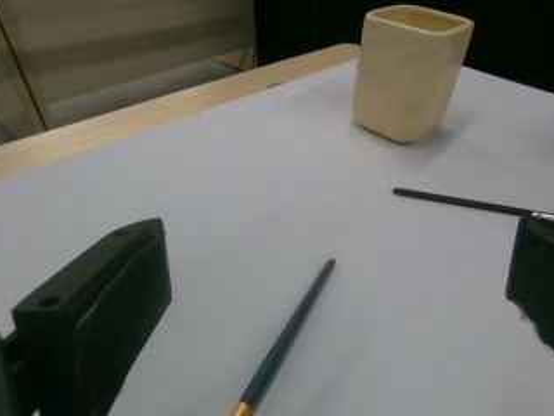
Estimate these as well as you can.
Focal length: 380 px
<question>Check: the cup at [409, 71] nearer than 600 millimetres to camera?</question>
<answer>yes</answer>
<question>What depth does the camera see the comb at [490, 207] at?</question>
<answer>Somewhere near 299 millimetres.</answer>
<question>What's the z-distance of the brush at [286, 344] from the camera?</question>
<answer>That's 206 millimetres.</answer>
